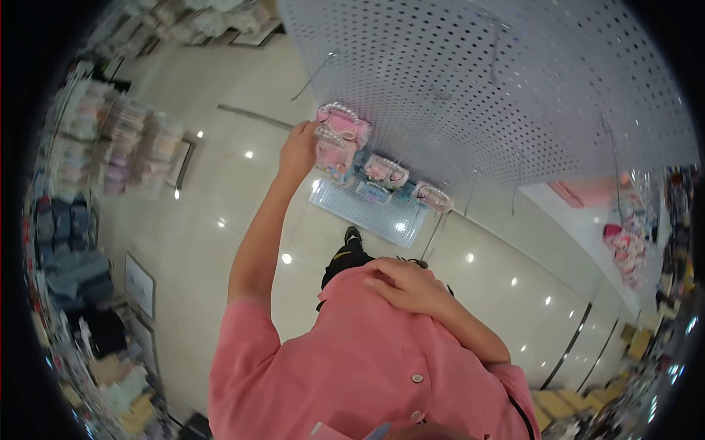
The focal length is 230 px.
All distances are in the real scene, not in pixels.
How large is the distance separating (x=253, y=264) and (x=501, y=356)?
0.464 m

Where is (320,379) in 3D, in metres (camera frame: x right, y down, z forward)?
(-0.044, 0.141, 0.184)

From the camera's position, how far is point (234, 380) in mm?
171

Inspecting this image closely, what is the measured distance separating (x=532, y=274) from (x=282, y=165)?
219.3 cm

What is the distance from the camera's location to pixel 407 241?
1.210 metres

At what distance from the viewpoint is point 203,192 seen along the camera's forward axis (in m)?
1.538

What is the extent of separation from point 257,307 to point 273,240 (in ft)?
0.449

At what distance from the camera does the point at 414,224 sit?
118.8 centimetres

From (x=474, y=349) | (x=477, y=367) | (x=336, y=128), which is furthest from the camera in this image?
(x=336, y=128)

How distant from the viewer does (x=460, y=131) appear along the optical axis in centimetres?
39.9

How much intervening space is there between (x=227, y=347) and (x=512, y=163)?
59.2 centimetres

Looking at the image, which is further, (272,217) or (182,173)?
(182,173)

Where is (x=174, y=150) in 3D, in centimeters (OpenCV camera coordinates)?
(-126.0, -55.9, 99.7)

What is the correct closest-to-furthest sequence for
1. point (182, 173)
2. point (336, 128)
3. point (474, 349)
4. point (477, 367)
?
point (477, 367)
point (474, 349)
point (336, 128)
point (182, 173)

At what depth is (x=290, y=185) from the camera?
389mm

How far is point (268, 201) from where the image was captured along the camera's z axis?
0.379 m

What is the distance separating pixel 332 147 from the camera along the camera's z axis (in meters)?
0.539

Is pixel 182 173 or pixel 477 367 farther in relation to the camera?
pixel 182 173

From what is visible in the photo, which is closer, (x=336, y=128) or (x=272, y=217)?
(x=272, y=217)

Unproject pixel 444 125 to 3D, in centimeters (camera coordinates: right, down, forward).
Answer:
(16.4, -22.7, 40.9)

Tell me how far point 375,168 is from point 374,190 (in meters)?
0.194

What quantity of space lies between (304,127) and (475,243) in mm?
1391

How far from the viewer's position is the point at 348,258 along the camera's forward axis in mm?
713
